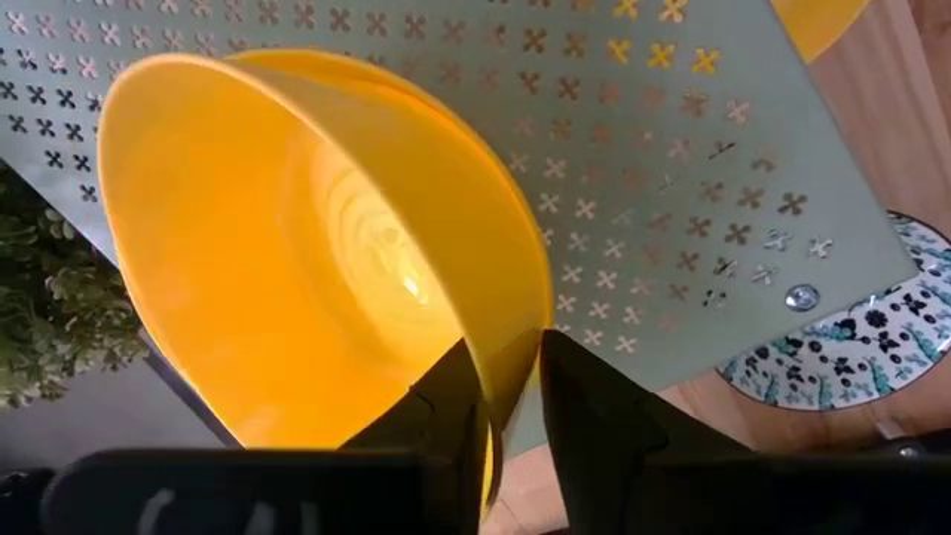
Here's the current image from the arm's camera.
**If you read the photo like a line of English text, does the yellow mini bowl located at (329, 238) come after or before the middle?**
before

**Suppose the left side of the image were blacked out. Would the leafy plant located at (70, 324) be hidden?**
yes

